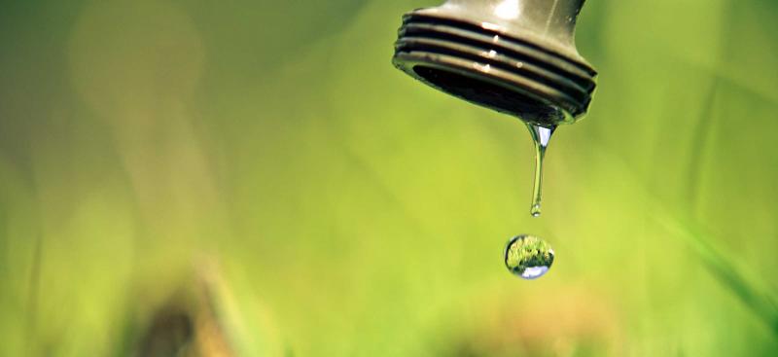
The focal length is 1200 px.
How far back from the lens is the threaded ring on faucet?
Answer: Close to 6.0 inches.
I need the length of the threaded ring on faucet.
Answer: Probably 1.0 inches.
